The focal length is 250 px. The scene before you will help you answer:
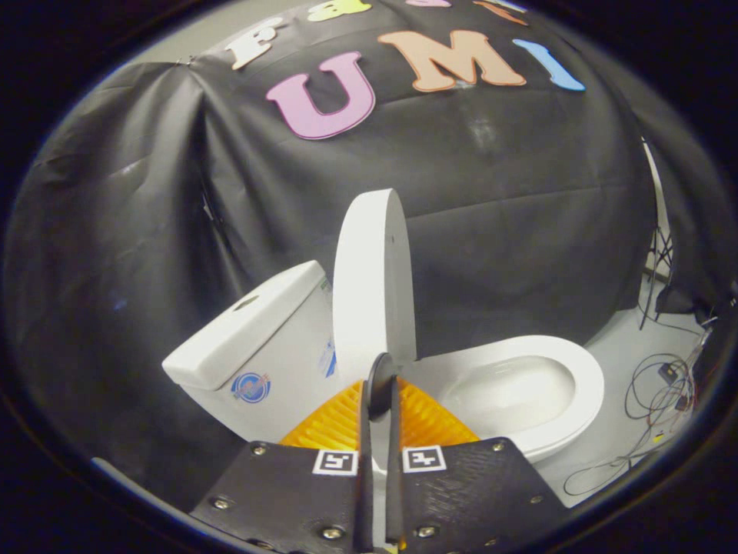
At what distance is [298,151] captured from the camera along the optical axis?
2.160 feet

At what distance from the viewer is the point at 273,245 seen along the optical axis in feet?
2.335

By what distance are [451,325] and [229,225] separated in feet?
2.545

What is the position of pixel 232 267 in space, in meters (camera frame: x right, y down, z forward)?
(-0.379, -0.034, 0.629)

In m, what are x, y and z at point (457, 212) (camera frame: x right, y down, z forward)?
(0.243, -0.206, 0.647)

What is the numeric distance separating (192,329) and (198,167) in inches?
21.10

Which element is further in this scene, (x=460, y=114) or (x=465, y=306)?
(x=465, y=306)

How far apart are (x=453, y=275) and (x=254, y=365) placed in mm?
614

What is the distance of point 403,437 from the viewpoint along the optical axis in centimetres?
7.8

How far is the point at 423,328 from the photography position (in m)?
0.812

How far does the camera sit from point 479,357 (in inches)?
19.44

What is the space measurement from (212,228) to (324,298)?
17.37 inches

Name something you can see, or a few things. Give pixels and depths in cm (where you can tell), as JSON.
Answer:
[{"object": "white toilet lid", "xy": [373, 285]}, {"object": "tank", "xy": [250, 346], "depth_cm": 25.7}, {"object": "white seat ring", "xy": [584, 369]}, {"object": "pale floor", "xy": [619, 346]}, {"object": "black cloth wall", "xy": [134, 230]}]

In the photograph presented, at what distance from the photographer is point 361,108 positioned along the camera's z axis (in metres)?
0.565

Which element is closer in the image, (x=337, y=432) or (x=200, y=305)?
(x=337, y=432)

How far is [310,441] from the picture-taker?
3.02 inches

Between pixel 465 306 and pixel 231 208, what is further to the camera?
pixel 465 306

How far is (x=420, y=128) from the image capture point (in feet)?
1.880
